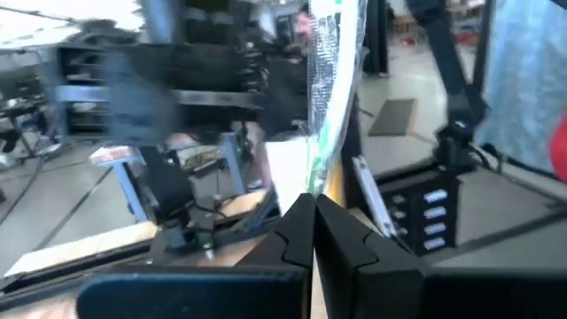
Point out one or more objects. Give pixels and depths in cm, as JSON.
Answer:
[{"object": "wrapped toothbrush", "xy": [327, 105], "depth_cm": 10.7}]

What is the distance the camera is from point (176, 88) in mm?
191

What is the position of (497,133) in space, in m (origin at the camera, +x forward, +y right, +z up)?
(2.036, 1.522, 0.206)

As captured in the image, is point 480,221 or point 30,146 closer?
point 480,221

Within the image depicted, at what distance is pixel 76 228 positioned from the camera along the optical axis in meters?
2.572

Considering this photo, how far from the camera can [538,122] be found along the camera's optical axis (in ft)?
5.815

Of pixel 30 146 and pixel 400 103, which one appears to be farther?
pixel 30 146

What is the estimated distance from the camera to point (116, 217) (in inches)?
102.58

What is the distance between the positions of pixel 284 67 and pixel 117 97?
0.358ft

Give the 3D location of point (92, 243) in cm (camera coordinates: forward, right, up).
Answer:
(64.8, -44.0, -18.5)

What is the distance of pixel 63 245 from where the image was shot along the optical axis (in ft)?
2.180

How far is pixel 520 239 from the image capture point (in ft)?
4.917

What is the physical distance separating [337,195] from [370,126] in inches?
121.86

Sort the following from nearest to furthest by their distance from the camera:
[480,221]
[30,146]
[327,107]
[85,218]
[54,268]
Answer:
[327,107] → [54,268] → [480,221] → [85,218] → [30,146]

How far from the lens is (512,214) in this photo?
1.685 metres

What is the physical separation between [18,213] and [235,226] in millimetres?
3804

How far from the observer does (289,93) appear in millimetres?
206
